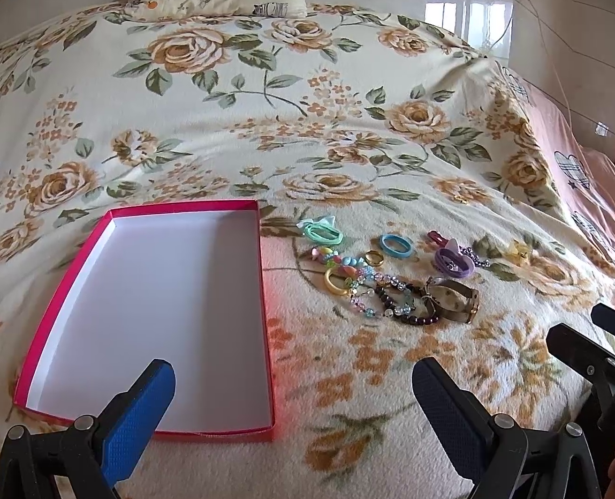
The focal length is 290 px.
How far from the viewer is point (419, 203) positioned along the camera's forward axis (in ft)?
1.43

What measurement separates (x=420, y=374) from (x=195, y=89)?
634 mm

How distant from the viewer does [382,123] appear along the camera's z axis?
656 mm

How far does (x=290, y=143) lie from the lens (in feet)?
1.93

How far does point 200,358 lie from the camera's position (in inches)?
8.21

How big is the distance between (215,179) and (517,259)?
0.49 meters

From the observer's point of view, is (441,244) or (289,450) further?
(441,244)

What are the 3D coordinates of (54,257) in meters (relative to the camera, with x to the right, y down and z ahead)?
(-0.356, 0.000, 0.294)

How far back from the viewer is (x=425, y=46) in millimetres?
635

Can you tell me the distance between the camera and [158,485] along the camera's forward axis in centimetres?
12.5

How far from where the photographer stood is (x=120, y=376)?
0.18m

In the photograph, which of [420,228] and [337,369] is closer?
[337,369]

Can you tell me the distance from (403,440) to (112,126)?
675 mm

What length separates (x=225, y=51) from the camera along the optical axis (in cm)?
50.9

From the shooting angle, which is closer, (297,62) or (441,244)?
(441,244)

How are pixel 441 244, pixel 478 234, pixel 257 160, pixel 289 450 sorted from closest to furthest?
pixel 289 450, pixel 441 244, pixel 478 234, pixel 257 160

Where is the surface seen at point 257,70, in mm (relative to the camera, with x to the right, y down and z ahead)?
(-105, -402, 547)

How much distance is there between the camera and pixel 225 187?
17.74 inches

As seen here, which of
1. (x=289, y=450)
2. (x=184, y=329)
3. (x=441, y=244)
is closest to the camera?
(x=289, y=450)

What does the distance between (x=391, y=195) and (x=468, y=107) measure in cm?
49.4

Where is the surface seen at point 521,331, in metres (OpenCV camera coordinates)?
(0.220, 0.076, 0.227)

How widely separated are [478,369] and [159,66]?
0.71m

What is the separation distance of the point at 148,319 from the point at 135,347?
0.03 metres
